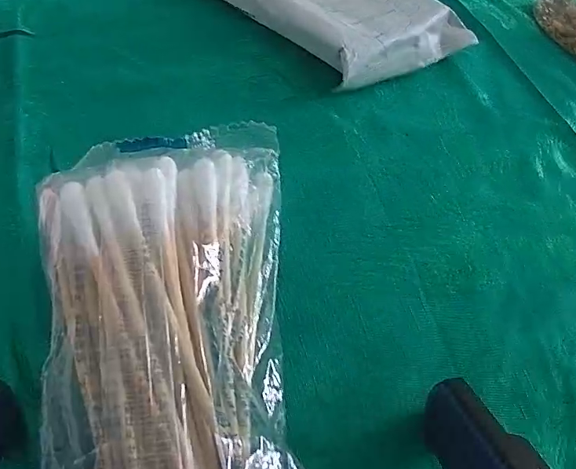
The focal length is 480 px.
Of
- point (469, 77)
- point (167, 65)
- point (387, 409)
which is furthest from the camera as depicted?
point (469, 77)

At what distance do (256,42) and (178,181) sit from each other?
0.116m

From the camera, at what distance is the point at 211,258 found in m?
0.099

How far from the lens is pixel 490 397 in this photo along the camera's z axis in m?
0.118

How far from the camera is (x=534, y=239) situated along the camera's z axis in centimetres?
15.2

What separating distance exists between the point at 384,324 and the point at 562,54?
0.219m

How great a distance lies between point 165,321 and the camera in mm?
88

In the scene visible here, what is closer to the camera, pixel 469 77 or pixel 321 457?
pixel 321 457

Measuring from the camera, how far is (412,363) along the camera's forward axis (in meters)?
0.121

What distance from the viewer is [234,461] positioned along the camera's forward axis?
79mm

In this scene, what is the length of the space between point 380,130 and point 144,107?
86mm

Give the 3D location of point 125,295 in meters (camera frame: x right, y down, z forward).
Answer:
(-0.031, 0.012, 0.089)

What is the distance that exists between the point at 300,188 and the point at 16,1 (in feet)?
0.647

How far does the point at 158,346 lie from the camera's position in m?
0.086

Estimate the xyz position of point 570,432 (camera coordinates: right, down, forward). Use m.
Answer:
(0.082, 0.054, 0.113)

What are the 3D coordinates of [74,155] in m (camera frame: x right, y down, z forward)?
(-0.070, -0.027, 0.149)

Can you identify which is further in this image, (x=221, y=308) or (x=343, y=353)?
(x=343, y=353)

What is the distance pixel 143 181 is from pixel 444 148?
115 millimetres

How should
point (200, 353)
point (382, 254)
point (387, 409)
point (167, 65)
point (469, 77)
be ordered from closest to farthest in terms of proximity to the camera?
point (200, 353) → point (387, 409) → point (382, 254) → point (167, 65) → point (469, 77)

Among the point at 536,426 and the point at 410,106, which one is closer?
the point at 536,426

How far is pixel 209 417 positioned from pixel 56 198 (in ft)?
0.196

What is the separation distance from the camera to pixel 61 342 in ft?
0.275

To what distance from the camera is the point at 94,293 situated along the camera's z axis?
8.9 centimetres
